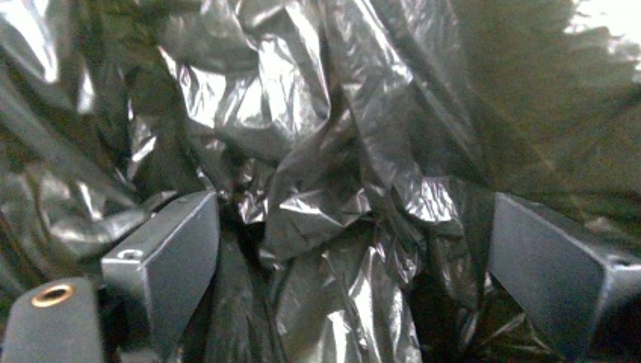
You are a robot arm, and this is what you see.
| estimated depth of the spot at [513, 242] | 8.4 cm |
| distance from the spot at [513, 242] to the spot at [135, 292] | 8.7 cm |
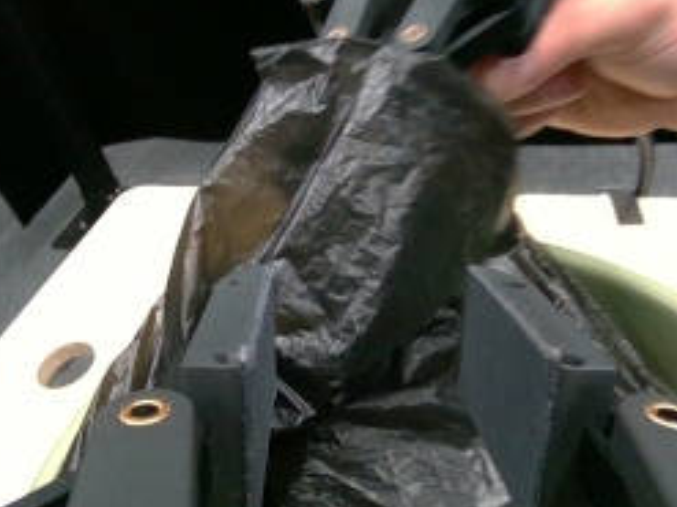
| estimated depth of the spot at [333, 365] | 12.4 cm |
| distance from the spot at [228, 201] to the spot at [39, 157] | 164.9 cm |
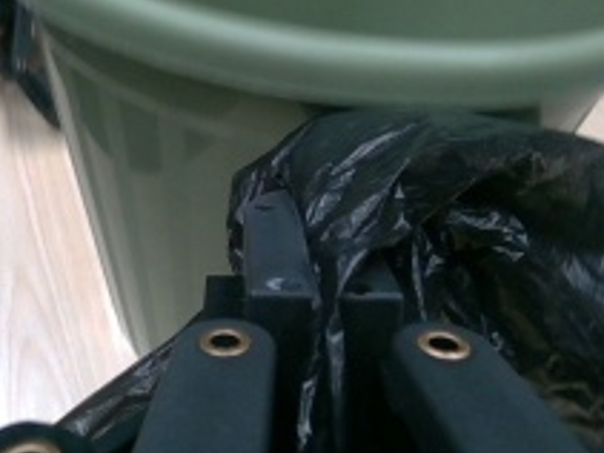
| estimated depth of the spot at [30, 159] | 35.4 cm |
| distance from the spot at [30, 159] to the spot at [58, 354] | 13.6 cm |
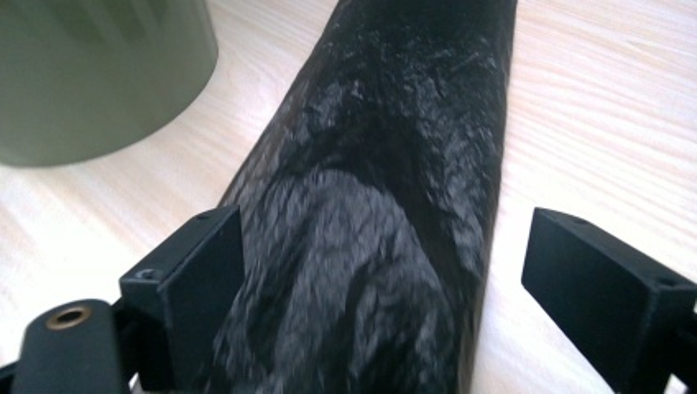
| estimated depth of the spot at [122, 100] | 17.9 cm |
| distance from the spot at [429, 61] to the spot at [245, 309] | 16.8 cm |
